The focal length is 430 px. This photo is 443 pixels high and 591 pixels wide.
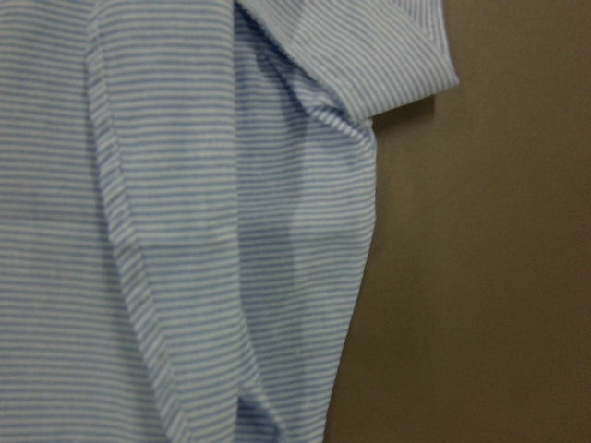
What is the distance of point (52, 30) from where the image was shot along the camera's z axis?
14.1 centimetres

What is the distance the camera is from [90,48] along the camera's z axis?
0.14 metres

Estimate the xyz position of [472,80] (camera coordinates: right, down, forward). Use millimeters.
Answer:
(75, -59, 182)

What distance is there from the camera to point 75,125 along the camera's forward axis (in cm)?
13.9

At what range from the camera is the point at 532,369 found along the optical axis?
0.17m

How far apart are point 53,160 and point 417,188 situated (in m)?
0.13

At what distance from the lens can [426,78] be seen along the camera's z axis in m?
0.16

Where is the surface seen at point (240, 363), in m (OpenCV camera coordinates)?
(-0.018, 0.047, 0.141)

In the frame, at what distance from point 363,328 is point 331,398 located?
29mm

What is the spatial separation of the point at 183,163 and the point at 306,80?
2.24 inches

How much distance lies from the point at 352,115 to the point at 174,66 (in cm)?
6.4

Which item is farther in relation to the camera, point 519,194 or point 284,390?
point 519,194

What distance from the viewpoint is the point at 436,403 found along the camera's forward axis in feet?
0.55

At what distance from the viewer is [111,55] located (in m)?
0.14

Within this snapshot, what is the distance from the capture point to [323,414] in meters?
0.15

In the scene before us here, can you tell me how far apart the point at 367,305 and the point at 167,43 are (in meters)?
0.12

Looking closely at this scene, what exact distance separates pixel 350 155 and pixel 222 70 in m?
0.05

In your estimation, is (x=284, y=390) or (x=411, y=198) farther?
(x=411, y=198)

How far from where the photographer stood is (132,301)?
13.1cm

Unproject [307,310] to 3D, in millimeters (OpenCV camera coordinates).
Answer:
(4, 32, 153)

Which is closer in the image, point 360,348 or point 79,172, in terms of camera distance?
point 79,172
